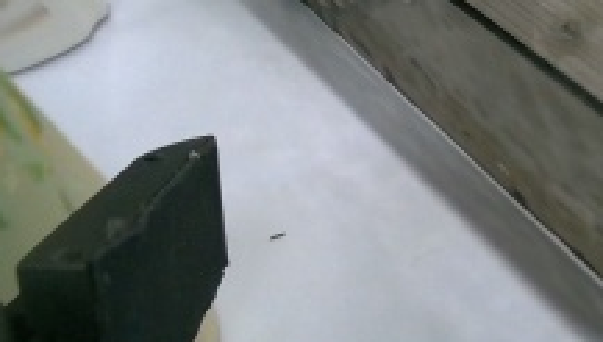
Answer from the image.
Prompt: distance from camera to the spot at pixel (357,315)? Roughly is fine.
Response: Approximately 20 cm.

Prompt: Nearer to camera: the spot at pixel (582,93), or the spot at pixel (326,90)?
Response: The spot at pixel (582,93) is nearer the lens.

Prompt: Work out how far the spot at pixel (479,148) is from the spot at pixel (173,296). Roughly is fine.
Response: Straight line: 15 cm.

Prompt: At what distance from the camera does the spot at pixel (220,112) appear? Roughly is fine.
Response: That's 26 cm.

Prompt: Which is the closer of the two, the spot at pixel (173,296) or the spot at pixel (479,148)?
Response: The spot at pixel (173,296) is nearer.

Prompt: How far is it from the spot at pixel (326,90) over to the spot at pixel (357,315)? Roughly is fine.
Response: It's about 10 cm.

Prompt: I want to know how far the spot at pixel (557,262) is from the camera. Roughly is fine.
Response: The spot at pixel (557,262) sits about 20 cm away.

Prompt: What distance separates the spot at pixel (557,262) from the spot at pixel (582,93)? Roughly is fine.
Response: About 8 cm, straight-line.

